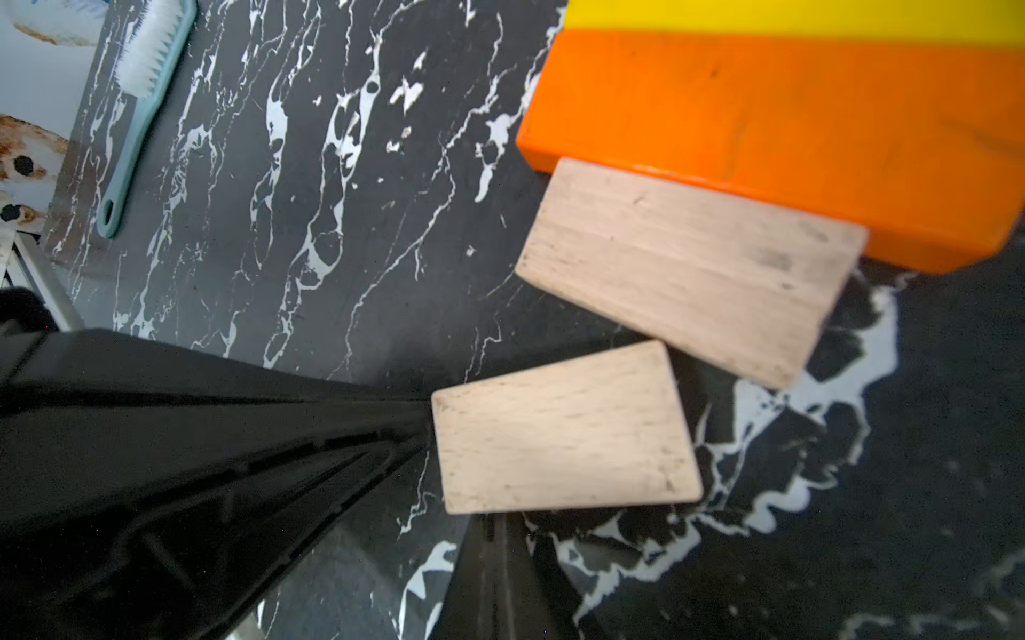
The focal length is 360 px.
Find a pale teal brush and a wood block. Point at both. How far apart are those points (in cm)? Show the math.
Pale teal brush: pixel (151, 52), depth ≈ 22.2 cm
Wood block: pixel (567, 434), depth ≈ 7.6 cm
Offset in the image plane ≈ 29.2 cm
Depth offset = 22.2 - 7.6 = 14.6 cm
Straight-line distance = √(offset in the image plane² + depth offset²) = √(29.2² + 14.6²) = 32.6 cm
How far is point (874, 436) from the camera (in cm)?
6.7
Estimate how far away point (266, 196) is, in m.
0.17
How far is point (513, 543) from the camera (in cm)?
7.9
